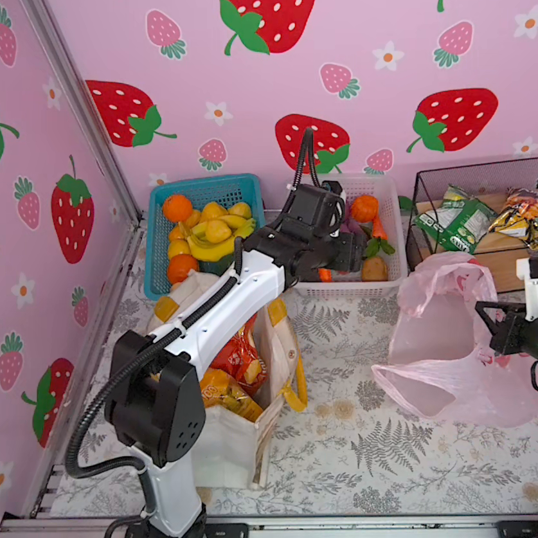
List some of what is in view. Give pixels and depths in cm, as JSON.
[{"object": "orange toy tangerine", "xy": [178, 208], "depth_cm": 114.9}, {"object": "orange toy pumpkin", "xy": [365, 208], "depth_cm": 117.0}]
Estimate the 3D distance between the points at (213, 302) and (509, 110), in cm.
84.4
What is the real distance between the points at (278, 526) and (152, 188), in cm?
84.0
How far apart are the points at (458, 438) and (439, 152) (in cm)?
65.2
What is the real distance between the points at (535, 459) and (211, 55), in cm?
99.5
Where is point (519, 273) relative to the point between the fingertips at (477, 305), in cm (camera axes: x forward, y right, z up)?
-7.8, 3.7, 5.5
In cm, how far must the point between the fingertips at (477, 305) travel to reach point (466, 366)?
10.5
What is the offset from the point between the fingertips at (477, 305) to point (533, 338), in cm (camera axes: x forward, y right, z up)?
-11.1, 4.5, -3.5
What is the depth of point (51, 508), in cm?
80.2
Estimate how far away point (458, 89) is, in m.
1.010
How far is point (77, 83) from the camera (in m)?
0.965
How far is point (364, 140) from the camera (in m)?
1.124
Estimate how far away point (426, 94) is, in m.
1.034
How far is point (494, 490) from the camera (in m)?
0.813
